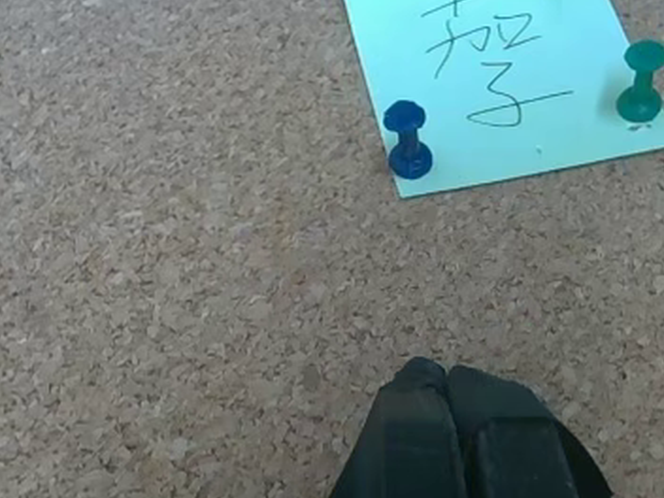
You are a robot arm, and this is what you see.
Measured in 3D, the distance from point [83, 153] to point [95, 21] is 39 millimetres.
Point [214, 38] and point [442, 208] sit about 65 millimetres from each other.
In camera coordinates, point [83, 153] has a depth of 145 millimetres.
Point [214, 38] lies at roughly 161 millimetres from the camera.
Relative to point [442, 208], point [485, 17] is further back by 28 millimetres.
